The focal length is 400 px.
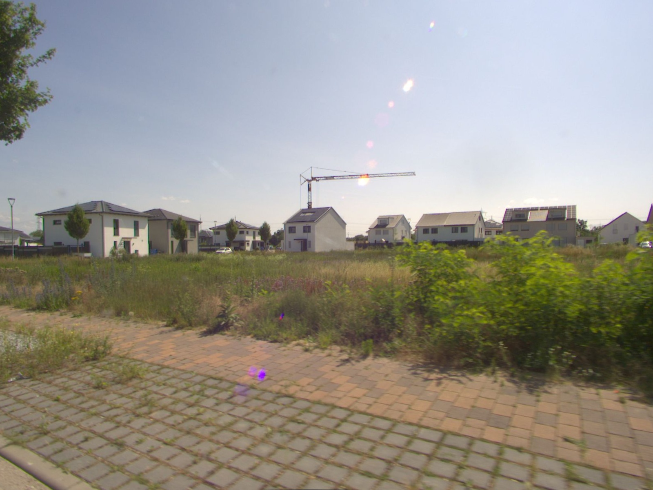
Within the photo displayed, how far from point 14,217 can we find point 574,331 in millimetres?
39440

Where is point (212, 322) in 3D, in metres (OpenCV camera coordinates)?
(-2.07, 1.35, 7.12)

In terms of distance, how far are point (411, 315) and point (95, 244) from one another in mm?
57898

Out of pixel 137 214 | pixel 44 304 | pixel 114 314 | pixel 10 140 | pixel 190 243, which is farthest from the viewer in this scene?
pixel 190 243

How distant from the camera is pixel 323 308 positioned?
6.65 m

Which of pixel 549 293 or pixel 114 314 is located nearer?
pixel 549 293

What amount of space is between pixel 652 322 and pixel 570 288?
2.69 ft

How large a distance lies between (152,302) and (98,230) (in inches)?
2080

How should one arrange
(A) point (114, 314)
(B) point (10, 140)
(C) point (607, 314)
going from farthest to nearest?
(A) point (114, 314)
(B) point (10, 140)
(C) point (607, 314)

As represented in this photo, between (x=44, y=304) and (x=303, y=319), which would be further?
(x=44, y=304)

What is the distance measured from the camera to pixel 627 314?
15.5 feet

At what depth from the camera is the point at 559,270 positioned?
15.9ft

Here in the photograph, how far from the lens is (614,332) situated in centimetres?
432

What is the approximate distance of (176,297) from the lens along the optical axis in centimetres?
815

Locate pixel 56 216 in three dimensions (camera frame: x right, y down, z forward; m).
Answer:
(-38.34, -3.92, 55.12)

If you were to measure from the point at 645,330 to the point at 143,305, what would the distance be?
27.3 feet

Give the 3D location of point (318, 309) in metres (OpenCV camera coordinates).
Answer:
(-0.14, 1.02, 6.59)

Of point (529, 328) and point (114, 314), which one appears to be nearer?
point (529, 328)

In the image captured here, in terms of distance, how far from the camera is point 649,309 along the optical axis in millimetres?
4606

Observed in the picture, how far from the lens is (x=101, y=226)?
53243mm

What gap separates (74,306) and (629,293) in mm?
10306

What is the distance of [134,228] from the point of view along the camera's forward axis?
192 ft

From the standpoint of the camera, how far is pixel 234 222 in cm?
7124
